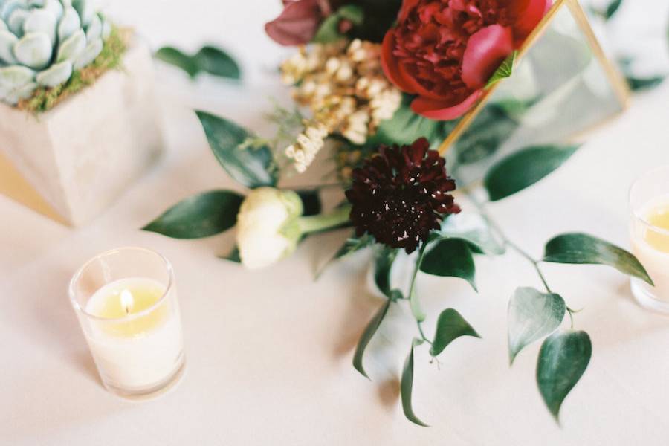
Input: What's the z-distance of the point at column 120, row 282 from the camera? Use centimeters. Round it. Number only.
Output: 53
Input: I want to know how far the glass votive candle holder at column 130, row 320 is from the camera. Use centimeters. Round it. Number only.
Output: 49
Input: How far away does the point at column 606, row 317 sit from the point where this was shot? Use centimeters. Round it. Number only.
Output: 55
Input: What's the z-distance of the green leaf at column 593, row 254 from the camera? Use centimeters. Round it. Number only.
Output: 54
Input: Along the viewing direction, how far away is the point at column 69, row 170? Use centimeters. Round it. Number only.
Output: 57
